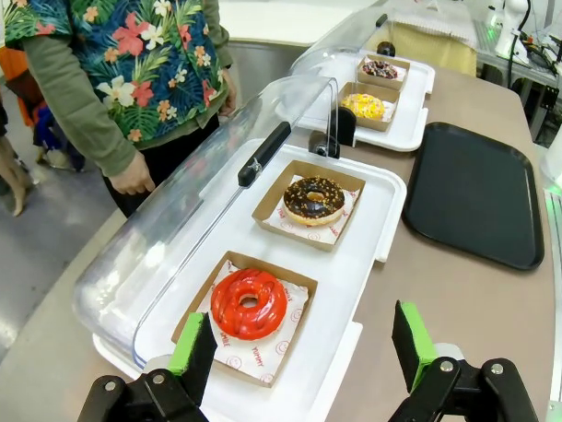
Is the chocolate donut at [313, 200] nearer to the point the photo was taken from than the spot at [23, 370]? Answer: yep
What's the z-distance of the spot at [94, 33] from the camera? Answer: approx. 48.0 centimetres
Determine whether the spot at [140, 7] or the spot at [433, 285] is closer to the camera. Answer: the spot at [433, 285]
distance camera the spot at [194, 231] Answer: approx. 26.3 centimetres
